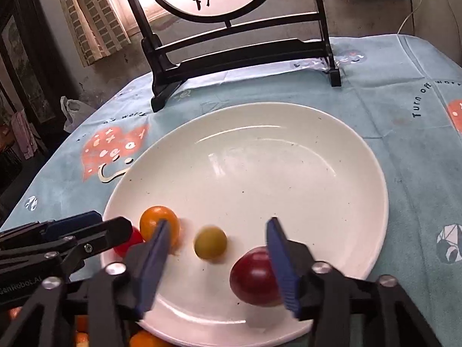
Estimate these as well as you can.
Input: In this image, is the yellow fruit at <209, 242> narrower than 6.2 centimetres?
Output: Yes
Input: nearer the camera? the yellow fruit at <209, 242> or the red tomato at <253, 284>
Output: The red tomato
